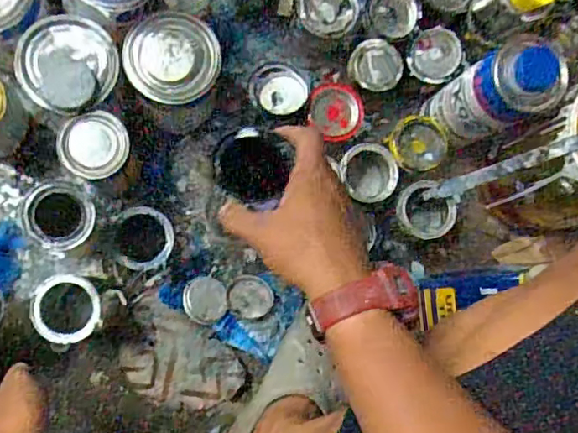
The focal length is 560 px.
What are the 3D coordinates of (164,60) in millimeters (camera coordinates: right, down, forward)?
(-136, -170, 614)

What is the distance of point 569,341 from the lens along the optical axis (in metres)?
0.34

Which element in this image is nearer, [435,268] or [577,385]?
[577,385]

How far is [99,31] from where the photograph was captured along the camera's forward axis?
608 mm

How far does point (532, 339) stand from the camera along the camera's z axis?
0.36 metres

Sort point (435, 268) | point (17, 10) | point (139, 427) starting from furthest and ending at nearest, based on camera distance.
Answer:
1. point (435, 268)
2. point (139, 427)
3. point (17, 10)

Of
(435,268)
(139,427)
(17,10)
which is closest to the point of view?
(17,10)

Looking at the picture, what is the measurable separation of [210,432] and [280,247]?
0.40 m

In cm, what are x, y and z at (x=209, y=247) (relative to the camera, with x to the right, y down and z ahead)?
(-10.7, 4.1, 73.9)

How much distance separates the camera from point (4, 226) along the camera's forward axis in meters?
0.70

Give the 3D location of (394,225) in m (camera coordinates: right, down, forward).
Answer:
(0.135, 0.012, 0.727)

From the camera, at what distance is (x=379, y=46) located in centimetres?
72.5

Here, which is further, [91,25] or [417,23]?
[417,23]

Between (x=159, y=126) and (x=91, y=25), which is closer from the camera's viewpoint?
(x=91, y=25)

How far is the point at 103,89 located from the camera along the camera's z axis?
1.984ft

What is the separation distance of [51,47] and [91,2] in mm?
66

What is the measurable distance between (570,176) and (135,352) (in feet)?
1.82

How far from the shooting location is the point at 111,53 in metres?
0.61

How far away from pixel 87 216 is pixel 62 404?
0.25 m

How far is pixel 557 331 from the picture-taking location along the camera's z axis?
1.142 feet

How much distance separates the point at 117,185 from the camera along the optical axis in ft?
2.35

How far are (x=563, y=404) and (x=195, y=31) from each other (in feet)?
1.65

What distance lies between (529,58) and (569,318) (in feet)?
1.13
